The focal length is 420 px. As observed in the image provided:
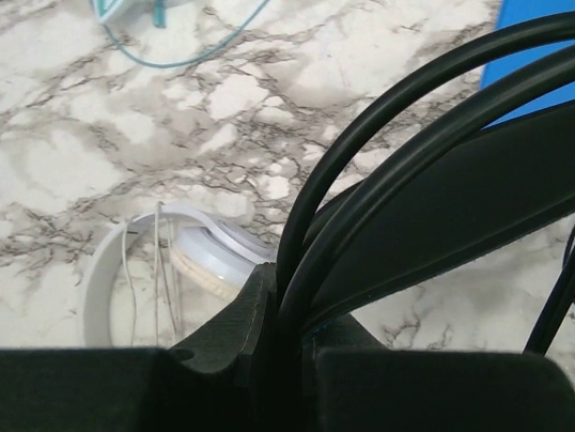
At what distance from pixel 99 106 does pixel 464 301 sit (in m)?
0.388

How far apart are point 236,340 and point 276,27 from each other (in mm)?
381

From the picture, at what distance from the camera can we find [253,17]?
16.11 inches

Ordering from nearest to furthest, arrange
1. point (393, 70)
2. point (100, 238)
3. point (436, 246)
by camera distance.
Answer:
point (436, 246) → point (393, 70) → point (100, 238)

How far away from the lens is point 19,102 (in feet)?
1.462

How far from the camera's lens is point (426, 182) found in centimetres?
9.6

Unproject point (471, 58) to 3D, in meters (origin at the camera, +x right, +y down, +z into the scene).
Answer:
(0.042, -0.036, 0.092)

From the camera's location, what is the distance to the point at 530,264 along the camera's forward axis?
0.331 metres

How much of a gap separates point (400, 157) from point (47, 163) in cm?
43.7

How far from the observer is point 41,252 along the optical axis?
0.417 m

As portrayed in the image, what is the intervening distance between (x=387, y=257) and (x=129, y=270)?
1.160 feet

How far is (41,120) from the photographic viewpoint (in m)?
0.438

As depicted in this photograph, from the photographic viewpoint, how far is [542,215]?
0.081 metres

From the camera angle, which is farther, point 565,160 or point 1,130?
point 1,130

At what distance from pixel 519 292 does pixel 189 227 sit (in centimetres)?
27.0

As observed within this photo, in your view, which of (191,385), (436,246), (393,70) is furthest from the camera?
(393,70)

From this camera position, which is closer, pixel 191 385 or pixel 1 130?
pixel 191 385

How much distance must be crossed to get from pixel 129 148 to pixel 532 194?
392 millimetres

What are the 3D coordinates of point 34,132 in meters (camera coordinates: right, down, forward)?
(-0.255, -0.085, 0.437)

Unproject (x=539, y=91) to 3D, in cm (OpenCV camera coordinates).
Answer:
(4.6, -2.3, 7.4)

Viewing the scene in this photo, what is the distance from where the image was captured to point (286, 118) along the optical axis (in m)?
0.388

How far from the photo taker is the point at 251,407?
2.55 inches

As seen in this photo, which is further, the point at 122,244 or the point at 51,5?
the point at 51,5
